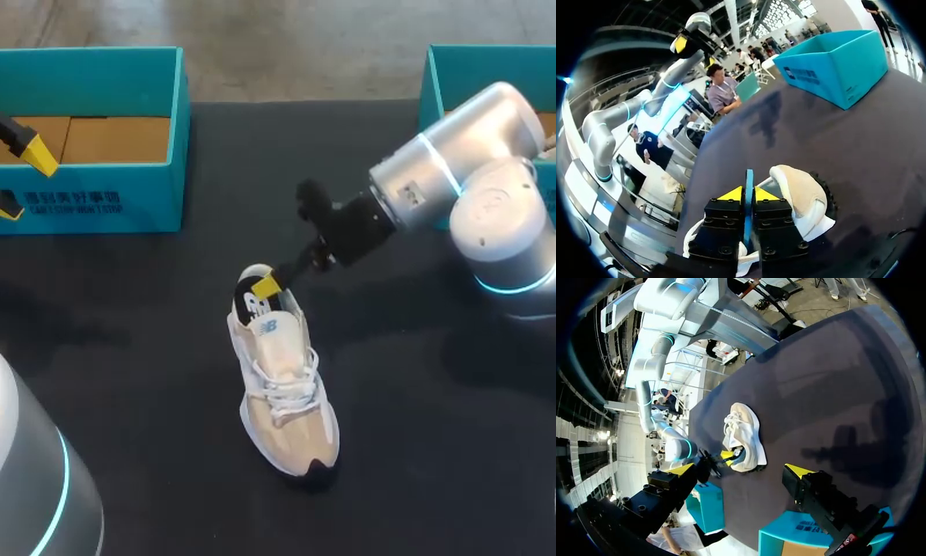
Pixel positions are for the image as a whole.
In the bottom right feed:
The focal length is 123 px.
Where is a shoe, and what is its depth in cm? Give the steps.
Pixel: (741, 435)
Edge pixels: (723, 440), (758, 433)
Size in pixels = √((758 - 723)² + (440 - 433)²) = 36 px
True size ≈ 13.2 cm
Depth = focal length · true size / size in pixels = 123 · 13.2 / 36 = 45.1 cm
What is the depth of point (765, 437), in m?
0.442
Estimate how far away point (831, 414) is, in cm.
26.5
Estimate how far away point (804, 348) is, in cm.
33.9
